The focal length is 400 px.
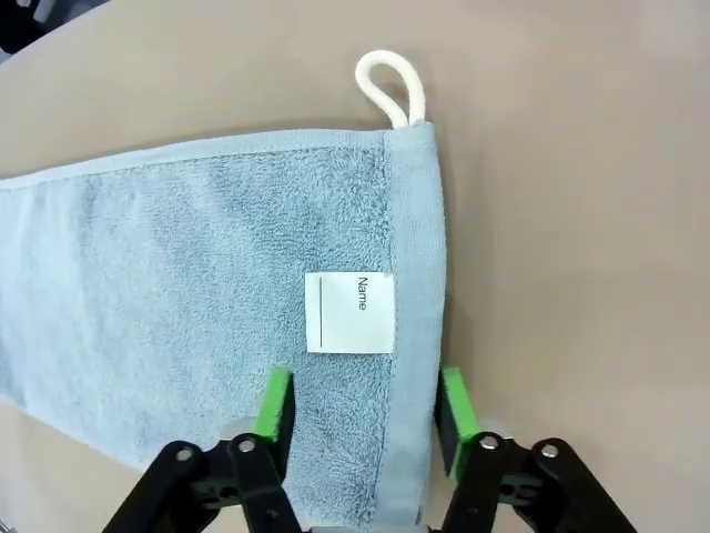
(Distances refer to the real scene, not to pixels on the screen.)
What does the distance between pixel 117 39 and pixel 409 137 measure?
0.578 feet

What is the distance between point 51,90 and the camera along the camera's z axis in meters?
0.186

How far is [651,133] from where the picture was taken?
0.119 meters

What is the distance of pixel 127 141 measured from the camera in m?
0.175

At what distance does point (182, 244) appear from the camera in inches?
6.74

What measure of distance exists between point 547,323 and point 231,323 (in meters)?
0.132

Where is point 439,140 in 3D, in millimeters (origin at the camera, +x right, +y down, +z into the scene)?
(30, -49, 141)

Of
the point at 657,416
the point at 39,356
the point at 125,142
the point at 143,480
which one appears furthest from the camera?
the point at 39,356

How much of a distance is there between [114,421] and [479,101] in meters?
0.261

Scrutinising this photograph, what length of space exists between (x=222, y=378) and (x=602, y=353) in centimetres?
16.7

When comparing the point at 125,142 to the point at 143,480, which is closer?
the point at 143,480

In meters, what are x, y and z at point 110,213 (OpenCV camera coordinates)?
(-0.129, -0.031, 0.181)

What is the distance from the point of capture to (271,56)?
0.492 feet

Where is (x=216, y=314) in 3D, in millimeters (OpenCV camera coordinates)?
(-63, 19, 172)

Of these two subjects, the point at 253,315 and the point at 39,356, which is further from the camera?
the point at 39,356

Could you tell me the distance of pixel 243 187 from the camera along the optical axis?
159 mm

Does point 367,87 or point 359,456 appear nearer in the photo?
point 367,87

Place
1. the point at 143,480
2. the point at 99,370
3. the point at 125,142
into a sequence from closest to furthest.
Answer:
the point at 143,480 < the point at 125,142 < the point at 99,370

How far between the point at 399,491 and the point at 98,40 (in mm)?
285

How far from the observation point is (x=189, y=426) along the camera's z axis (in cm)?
18.9

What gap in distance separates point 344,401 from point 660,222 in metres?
0.146

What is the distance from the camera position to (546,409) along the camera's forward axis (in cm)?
14.7

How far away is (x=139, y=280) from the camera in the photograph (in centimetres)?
18.1
